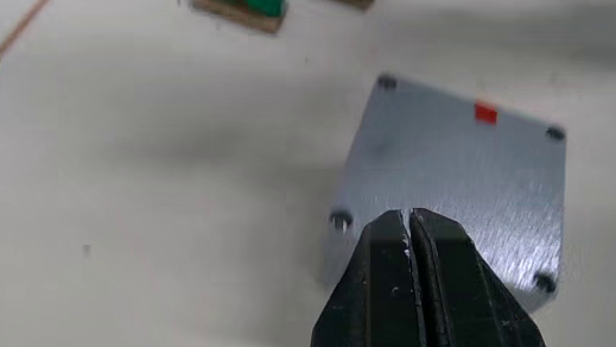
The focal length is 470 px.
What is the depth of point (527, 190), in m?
0.16
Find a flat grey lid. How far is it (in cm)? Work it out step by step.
Location: (456, 182)
Opposite edges: (341, 176), (563, 207)
Apparent span = √((563 - 341)² + (207 - 176)²) = 224 px
True span ≈ 7.7 cm
Depth = focal length · true span / apparent span = 470 · 7.7 / 224 = 16.2 cm
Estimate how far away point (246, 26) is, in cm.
25.8
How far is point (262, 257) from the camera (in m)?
0.19
